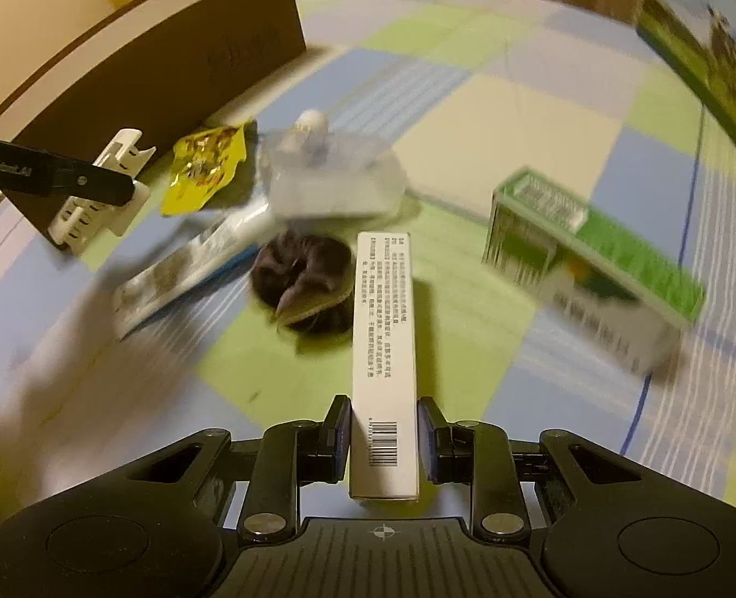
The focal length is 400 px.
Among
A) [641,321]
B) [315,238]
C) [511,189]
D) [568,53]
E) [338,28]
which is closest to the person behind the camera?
[641,321]

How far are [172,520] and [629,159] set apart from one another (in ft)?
1.116

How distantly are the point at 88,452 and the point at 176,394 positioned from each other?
0.078m

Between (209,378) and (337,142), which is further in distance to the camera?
(337,142)

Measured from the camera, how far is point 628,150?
25.9 centimetres

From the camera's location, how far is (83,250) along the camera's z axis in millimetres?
287

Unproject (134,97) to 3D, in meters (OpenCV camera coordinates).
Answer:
(-0.203, -0.174, 0.276)

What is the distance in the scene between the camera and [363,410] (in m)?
0.124

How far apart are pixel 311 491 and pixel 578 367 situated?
0.478ft

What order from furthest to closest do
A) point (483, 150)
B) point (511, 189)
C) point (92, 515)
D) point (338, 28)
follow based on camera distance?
1. point (338, 28)
2. point (483, 150)
3. point (511, 189)
4. point (92, 515)

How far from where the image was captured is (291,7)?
0.340m

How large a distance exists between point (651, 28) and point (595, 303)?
1.471 feet

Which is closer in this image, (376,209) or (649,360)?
(649,360)

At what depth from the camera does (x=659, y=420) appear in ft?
0.533

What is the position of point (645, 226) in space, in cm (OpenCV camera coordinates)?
(18.5, -5.0, 22.3)

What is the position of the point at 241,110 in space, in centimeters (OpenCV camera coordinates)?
(-12.4, -18.2, 35.0)

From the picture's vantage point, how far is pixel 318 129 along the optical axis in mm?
283

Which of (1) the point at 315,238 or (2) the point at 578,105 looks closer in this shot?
(1) the point at 315,238

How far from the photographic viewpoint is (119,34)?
15.05 inches

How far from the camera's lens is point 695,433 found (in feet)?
0.506

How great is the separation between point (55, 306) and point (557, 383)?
36.4 cm

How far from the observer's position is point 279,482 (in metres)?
0.069

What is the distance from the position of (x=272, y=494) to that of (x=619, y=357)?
0.609 ft
